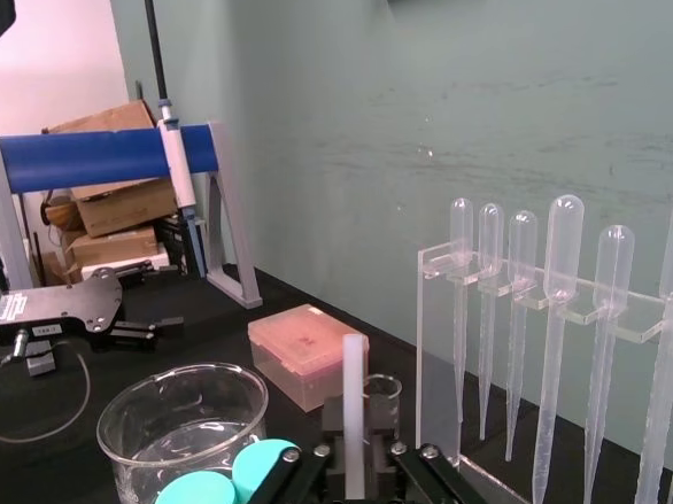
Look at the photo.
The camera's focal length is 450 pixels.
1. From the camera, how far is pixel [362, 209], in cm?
99.9 cm.
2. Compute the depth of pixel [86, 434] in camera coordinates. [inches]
16.5 in.
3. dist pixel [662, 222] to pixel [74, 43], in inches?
99.0 in.
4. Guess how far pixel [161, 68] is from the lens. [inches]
40.9 in.
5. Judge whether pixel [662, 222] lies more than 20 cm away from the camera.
Yep.
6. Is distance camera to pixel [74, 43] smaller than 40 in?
Nope.
